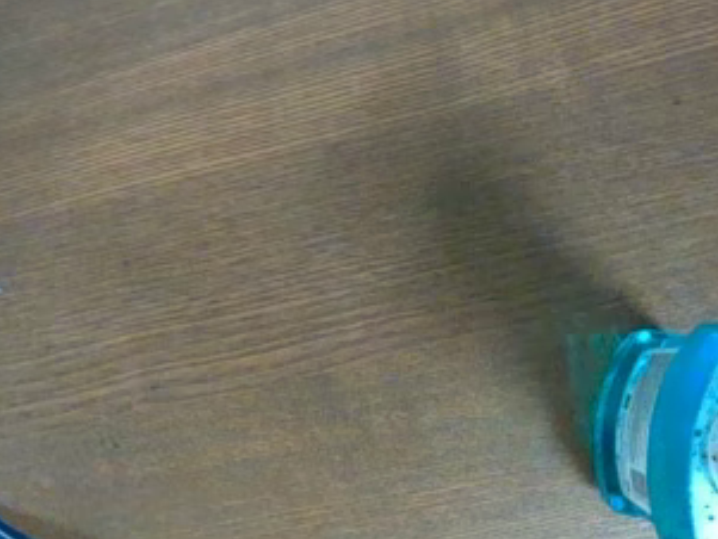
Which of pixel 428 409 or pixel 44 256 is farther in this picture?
pixel 44 256

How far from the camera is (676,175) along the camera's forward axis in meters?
0.352

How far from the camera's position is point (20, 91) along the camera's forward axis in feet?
1.274

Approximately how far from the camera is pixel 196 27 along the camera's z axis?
38.3cm

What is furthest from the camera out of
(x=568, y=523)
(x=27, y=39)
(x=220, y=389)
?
(x=27, y=39)

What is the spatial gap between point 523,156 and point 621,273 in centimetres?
6.9

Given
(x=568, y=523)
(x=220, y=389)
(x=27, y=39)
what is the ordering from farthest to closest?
(x=27, y=39), (x=220, y=389), (x=568, y=523)

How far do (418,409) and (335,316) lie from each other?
57 millimetres

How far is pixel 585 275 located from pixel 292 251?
13.5 cm

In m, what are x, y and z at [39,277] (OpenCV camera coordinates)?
(-0.156, 0.004, 0.376)

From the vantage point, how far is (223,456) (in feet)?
1.168

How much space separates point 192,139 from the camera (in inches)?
14.83

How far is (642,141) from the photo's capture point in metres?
0.355

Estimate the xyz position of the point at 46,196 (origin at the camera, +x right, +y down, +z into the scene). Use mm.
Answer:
(-153, -35, 380)

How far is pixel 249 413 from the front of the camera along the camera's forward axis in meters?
0.357

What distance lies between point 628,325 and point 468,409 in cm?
8.0

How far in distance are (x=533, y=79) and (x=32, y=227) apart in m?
0.251

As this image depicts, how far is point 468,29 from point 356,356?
16.2cm

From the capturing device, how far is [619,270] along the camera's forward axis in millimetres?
349

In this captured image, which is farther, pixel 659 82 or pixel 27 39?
pixel 27 39

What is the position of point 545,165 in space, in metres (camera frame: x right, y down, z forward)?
(0.085, -0.047, 0.358)

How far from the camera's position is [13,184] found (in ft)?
1.256

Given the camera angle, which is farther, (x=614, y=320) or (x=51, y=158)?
(x=51, y=158)
